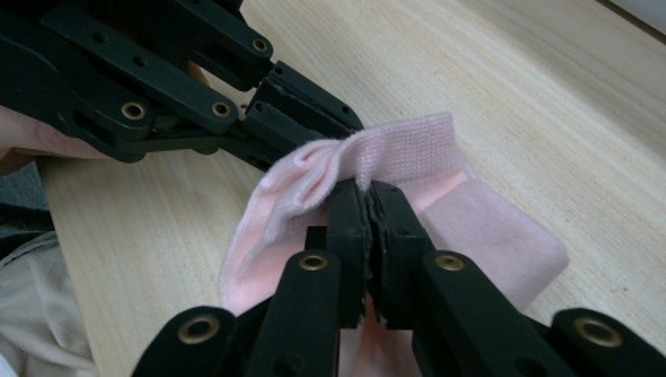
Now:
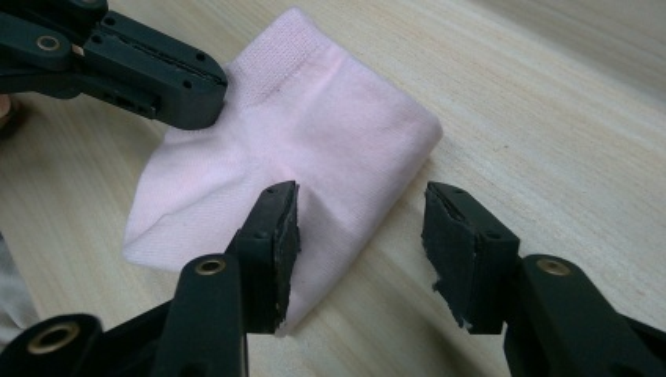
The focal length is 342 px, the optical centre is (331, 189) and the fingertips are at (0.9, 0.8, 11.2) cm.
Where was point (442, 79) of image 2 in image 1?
[556, 193]
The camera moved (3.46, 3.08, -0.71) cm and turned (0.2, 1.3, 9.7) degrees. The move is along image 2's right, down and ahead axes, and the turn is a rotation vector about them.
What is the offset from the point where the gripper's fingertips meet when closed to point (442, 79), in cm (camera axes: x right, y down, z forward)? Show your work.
Same point in image 1: (556, 193)
Lens distortion: small
With the camera's turn undone = (556, 193) rotated by (-0.2, -1.3, -9.7) degrees = (543, 157)
Parallax in x = 543 − 442 = 101 px
Pixels from centre = 543 − 331 = 212 px
Depth = (focal length × move right − pixels from centre × move ahead) ÷ parallax = (342 × 3.46 − 212 × (-0.71)) ÷ 101 = (1183.32 − (-150.52)) ÷ 101 = 1333.84 ÷ 101 = 13.2 cm
Right of the camera = (x − centre x) × depth ÷ focal length = (442 − 331) × 13.2 ÷ 342 = 4.3 cm
Down from the camera = (y − centre y) × depth ÷ focal length = (79 − 189) × 13.2 ÷ 342 = -4.2 cm
From the fingertips = (right, down, depth) − fingertips = (4.3, -4.2, 13.2) − (0.9, 0.8, 11.2) = (3.4, -5.0, 2.0) cm
If I closed now, would that point be between the fingertips? no
